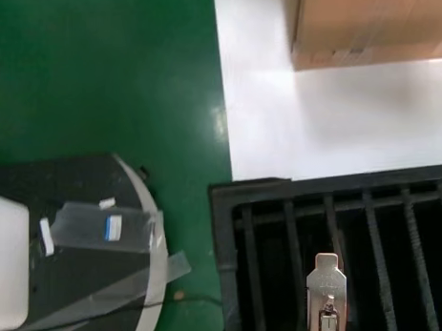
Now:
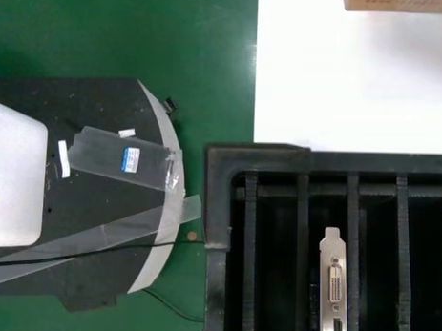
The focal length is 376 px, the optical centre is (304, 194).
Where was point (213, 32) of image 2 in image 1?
[177, 102]
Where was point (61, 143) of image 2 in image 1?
[43, 222]
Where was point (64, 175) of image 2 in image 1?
[48, 253]
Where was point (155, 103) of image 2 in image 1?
[130, 172]
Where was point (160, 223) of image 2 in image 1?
[148, 284]
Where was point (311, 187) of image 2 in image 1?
[296, 210]
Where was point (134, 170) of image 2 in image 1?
[117, 237]
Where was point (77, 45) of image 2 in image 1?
[46, 129]
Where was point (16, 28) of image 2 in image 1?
out of view
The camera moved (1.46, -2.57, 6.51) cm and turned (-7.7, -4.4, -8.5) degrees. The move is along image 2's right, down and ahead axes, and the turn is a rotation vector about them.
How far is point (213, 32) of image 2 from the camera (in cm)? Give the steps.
In image 1: (177, 102)
Lens distortion: small
Without the rotation = (177, 102) rotated by (7.7, 4.4, 8.5) degrees = (222, 33)
Disparity in x = 222 - 213 = 9 px, too small to triangulate
Depth by eye ≈ 123.7 cm
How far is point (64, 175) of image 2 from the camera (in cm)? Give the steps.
In image 1: (48, 253)
Lens distortion: too large to triangulate
Depth by eye ≈ 87.6 cm
